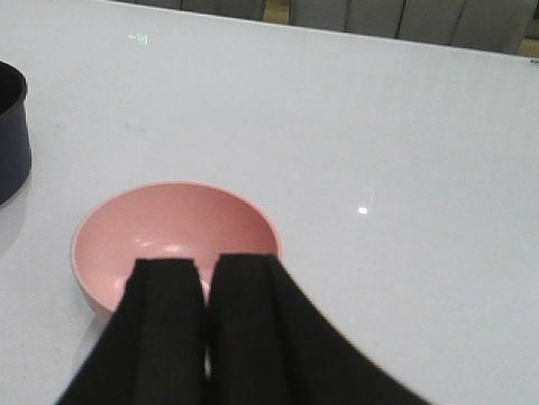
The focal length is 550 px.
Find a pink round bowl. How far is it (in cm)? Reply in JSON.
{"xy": [190, 221], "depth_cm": 41.5}
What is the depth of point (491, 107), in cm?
66.4
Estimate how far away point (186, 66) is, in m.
0.744
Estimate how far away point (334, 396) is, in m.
0.076
